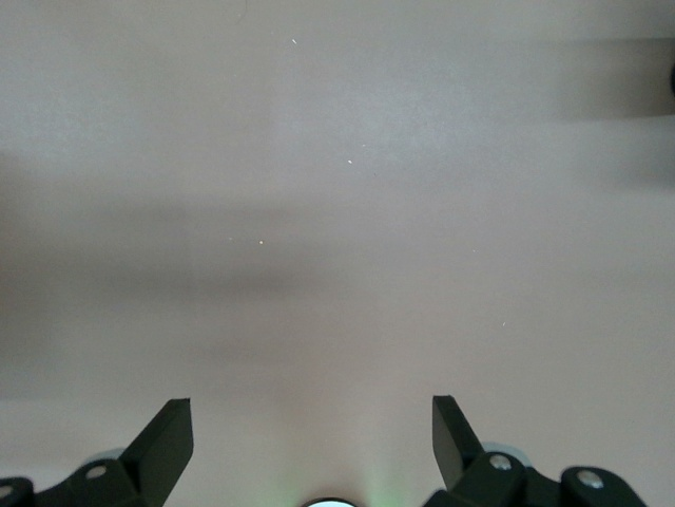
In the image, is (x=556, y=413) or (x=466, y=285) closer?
(x=466, y=285)

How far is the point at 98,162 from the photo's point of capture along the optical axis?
1.859 feet

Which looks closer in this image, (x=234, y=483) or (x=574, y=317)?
(x=574, y=317)

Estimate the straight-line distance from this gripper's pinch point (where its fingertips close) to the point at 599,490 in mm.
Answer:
101

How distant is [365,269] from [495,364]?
0.259 meters

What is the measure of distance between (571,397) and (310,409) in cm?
42.3

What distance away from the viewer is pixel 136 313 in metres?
0.618

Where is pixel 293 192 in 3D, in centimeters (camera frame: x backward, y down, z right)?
(-57.9, -8.8, -6.6)

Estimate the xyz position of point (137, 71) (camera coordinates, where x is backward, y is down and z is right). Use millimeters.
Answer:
(-540, -245, -270)

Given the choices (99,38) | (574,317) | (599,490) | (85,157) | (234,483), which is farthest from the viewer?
(234,483)

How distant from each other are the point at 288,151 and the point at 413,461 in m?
0.539

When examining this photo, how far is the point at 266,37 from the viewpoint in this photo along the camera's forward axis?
20.95 inches

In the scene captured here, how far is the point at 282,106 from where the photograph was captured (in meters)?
0.552

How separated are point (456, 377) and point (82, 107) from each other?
26.45 inches

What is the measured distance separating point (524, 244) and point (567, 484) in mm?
550

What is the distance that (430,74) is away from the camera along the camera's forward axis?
21.39 inches

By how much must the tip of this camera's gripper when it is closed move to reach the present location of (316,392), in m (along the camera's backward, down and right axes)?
(-0.487, 0.159, -0.026)

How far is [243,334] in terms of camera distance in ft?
2.058

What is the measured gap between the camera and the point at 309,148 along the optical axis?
0.565 metres

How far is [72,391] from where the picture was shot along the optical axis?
0.649 meters

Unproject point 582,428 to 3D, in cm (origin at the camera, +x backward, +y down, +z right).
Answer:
(-66.9, 28.6, 40.2)

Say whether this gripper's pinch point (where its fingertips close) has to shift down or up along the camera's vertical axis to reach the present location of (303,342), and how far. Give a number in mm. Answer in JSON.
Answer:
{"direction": "down", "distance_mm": 75}

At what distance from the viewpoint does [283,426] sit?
26.16 inches

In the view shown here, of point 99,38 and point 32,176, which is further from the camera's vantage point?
point 32,176

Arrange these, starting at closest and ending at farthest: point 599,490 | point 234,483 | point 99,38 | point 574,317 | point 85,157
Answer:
point 599,490
point 99,38
point 85,157
point 574,317
point 234,483

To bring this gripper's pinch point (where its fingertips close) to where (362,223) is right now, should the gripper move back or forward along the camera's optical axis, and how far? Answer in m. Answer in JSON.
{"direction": "forward", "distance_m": 0.425}

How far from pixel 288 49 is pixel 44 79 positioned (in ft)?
1.081
